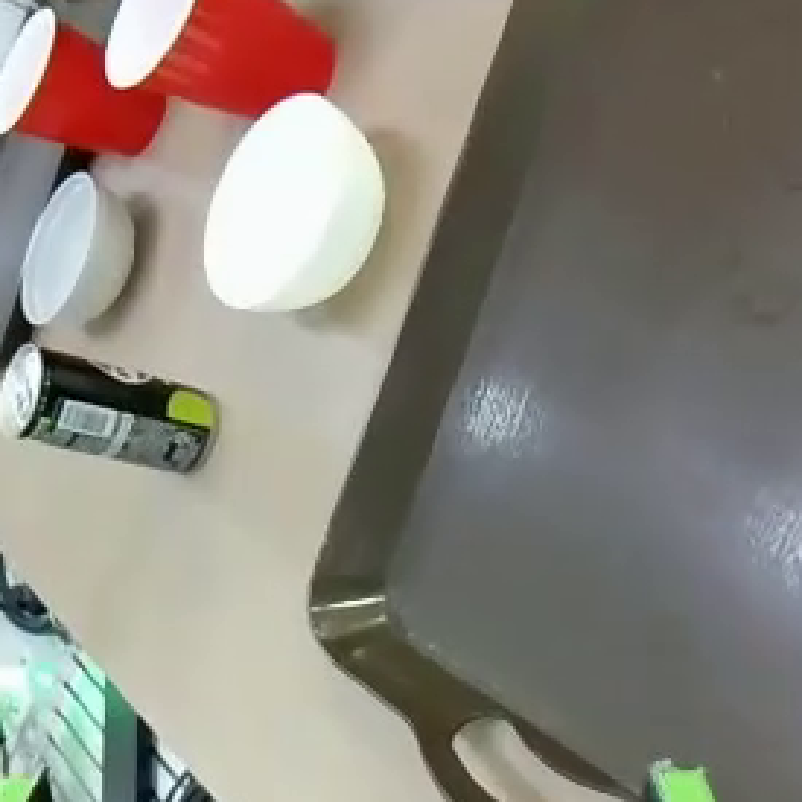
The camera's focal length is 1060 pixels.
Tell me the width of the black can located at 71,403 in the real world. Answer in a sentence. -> The width across the black can located at 71,403 works out to 1.9 inches.
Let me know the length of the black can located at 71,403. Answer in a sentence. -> End to end, the black can located at 71,403 spans about 4.7 inches.
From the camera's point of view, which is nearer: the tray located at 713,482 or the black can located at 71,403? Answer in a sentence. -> Between the tray located at 713,482 and the black can located at 71,403, the one closer to the camera is the tray.
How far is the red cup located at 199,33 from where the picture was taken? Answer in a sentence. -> The red cup located at 199,33 appears at a camera distance of 20.3 inches.
